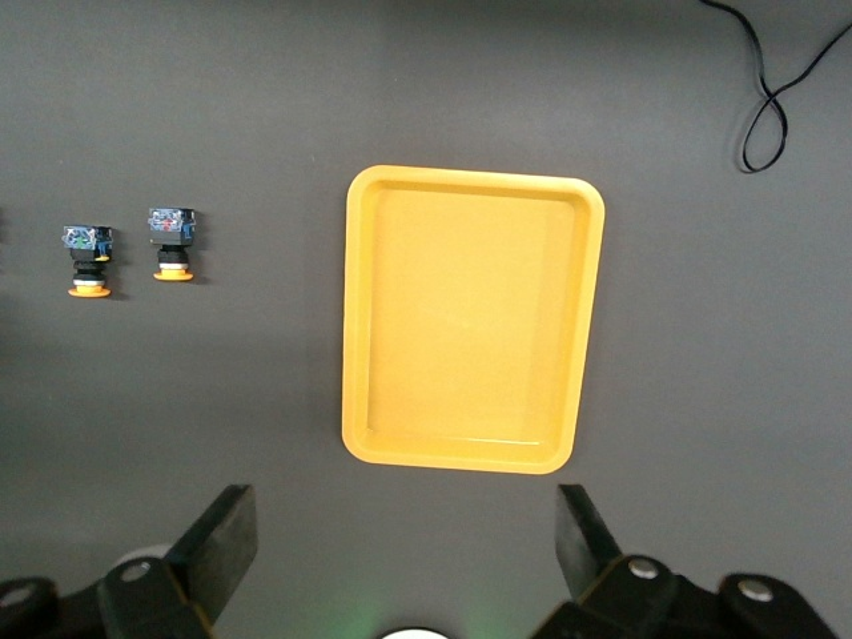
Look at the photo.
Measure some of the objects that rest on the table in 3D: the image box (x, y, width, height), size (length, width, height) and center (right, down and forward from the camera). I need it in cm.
yellow plastic tray: [342, 166, 262, 308], [33.1, 26.4, 2.8], [4.4, 0.9, 57.5] cm

